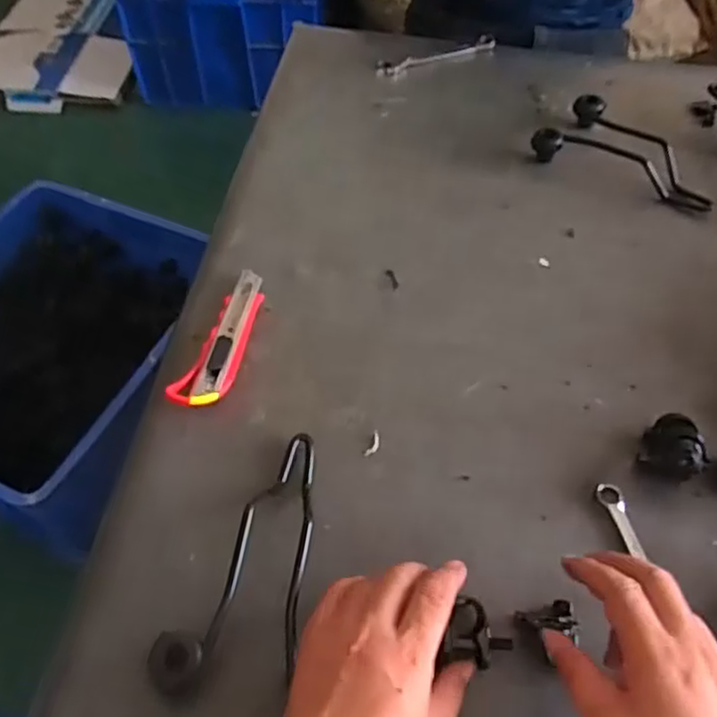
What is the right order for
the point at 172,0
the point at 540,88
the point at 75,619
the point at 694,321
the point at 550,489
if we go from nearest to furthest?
the point at 75,619, the point at 550,489, the point at 694,321, the point at 540,88, the point at 172,0

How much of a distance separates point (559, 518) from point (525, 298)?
8.57 inches

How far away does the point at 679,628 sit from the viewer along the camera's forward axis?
36.7 centimetres

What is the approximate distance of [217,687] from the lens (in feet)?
1.476

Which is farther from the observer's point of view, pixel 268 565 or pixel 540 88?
pixel 540 88

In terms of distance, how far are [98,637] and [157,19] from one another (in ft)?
5.686

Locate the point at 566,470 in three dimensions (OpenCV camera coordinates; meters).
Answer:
(0.165, 0.089, 0.531)

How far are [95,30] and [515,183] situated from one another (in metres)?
1.828

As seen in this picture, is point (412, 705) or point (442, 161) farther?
point (442, 161)

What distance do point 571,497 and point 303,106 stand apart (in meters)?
0.540

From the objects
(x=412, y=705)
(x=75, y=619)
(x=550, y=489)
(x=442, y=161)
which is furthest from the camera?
(x=442, y=161)

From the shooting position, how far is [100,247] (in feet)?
4.410

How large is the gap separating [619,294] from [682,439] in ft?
0.624

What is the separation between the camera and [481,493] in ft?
1.701

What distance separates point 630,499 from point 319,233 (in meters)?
0.377

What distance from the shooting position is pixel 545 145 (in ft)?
2.399

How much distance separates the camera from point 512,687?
1.449ft

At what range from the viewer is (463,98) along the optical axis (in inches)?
32.00

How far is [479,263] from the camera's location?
0.654 metres

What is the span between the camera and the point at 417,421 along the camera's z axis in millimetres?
557

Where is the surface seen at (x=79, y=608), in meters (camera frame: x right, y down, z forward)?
(-0.195, 0.174, 0.468)

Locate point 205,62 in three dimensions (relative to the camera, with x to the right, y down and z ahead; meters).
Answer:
(-0.415, -0.805, 1.822)

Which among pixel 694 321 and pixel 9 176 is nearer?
pixel 694 321
